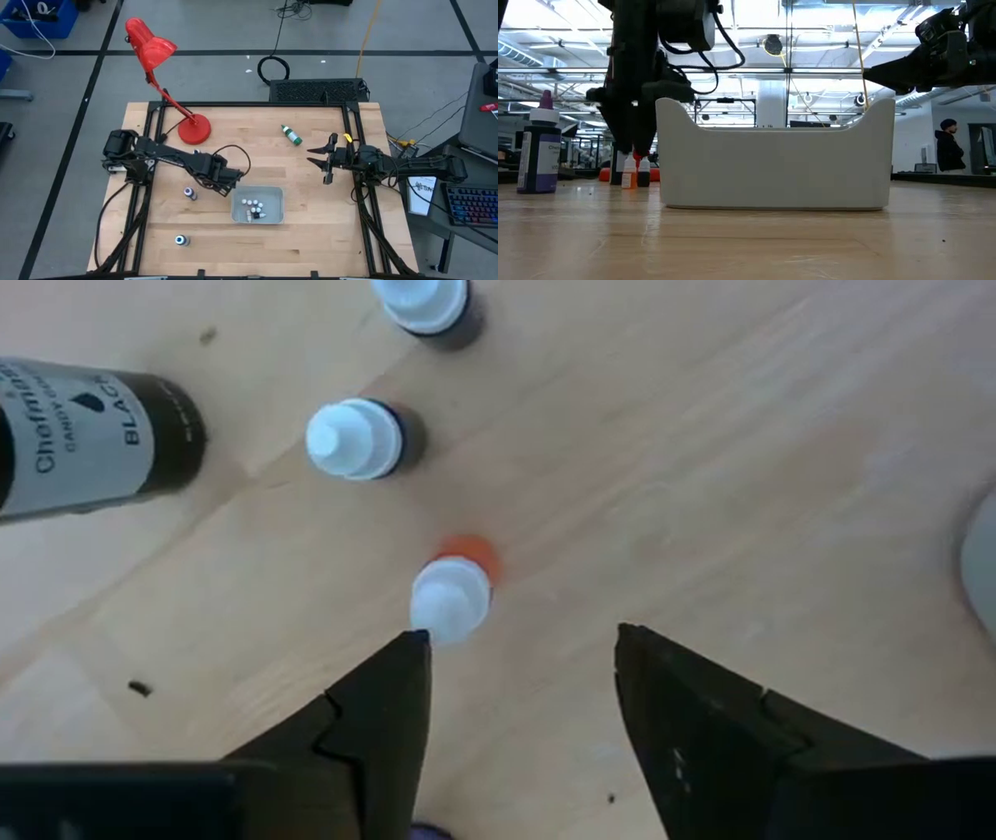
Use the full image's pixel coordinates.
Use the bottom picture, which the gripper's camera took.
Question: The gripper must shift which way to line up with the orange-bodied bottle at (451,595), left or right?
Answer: left

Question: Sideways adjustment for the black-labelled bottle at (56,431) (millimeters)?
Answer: 92mm left

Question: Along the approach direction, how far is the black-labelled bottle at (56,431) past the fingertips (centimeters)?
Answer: 1.0cm

